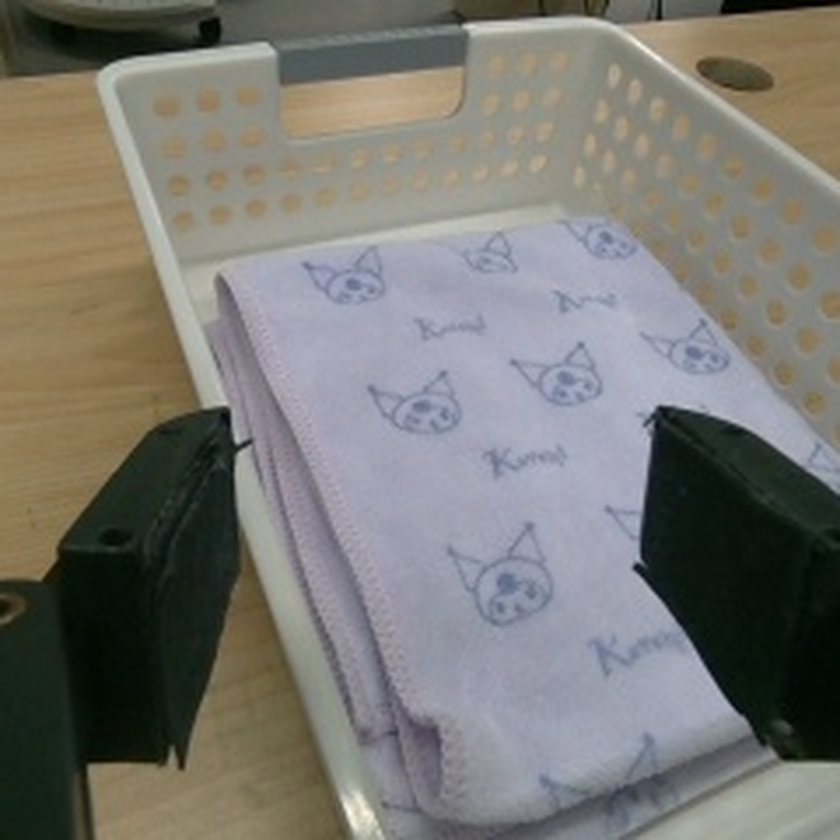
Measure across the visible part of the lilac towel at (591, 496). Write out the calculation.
True size ≈ 19.3 cm
Edges: (489, 234), (704, 788)
Size in the image = sqrt((704 - 489)^2 + (788 - 234)^2) = 594 px
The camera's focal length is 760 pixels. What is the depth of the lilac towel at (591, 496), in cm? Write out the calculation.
Depth = focal length * true size / size in the image = 760 * 19.3 / 594 = 24.7 cm
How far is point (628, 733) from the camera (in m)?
0.176
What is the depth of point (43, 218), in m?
0.338
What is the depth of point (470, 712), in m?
0.173
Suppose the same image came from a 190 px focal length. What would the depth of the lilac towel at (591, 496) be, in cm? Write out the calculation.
Depth = focal length * true size / size in the image = 190 * 19.3 / 594 = 6.2 cm
